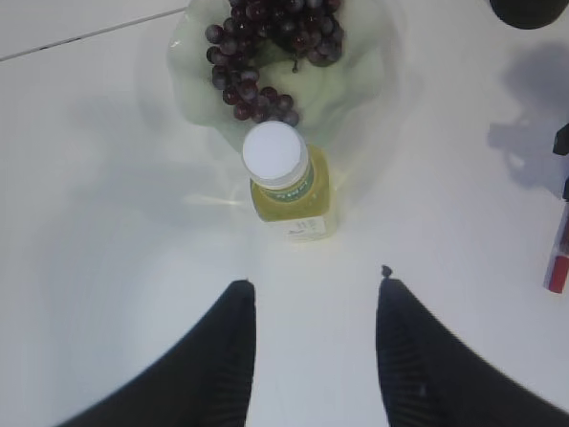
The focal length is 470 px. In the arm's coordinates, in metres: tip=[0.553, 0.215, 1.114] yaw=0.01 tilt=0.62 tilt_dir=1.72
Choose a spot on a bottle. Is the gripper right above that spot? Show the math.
Bottle: pixel (292, 193)
Where the gripper would land: (346, 311)
Error right in the picture ~ -0.031 m
Error up in the picture ~ 0.077 m
Picture right, in the arm's axes = (cos(yaw), sin(yaw)) = (cos(0.01), sin(0.01)) = (1.000, 0.010)
Picture up, in the arm's axes = (-sin(yaw), cos(yaw)) = (-0.010, 1.000)
Move = error right * picture right + error up * picture up = -0.031 * (1.000, 0.010) + 0.077 * (-0.010, 1.000) = (-0.032, 0.077) m
Goal = tip + move = (0.553, 0.215) + (-0.032, 0.077) = (0.521, 0.292) m
Length of the move = sqrt((-0.032)**2 + 0.077**2) = 0.083 m
Lined up (within 0.02 m)? 0.083 >= 0.02, so no
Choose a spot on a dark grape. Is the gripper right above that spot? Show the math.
Dark grape: pixel (243, 110)
Where the gripper would land: (346, 311)
Error right in the picture ~ -0.103 m
Error up in the picture ~ 0.202 m
Picture right, in the arm's axes = (cos(yaw), sin(yaw)) = (cos(0.01), sin(0.01)) = (1.000, 0.010)
Picture up, in the arm's axes = (-sin(yaw), cos(yaw)) = (-0.010, 1.000)
Move = error right * picture right + error up * picture up = -0.103 * (1.000, 0.010) + 0.202 * (-0.010, 1.000) = (-0.105, 0.201) m
Goal = tip + move = (0.553, 0.215) + (-0.105, 0.201) = (0.448, 0.416) m
Length of the move = sqrt((-0.105)**2 + 0.201**2) = 0.227 m
Lined up (within 0.02 m)? 0.227 >= 0.02, so no
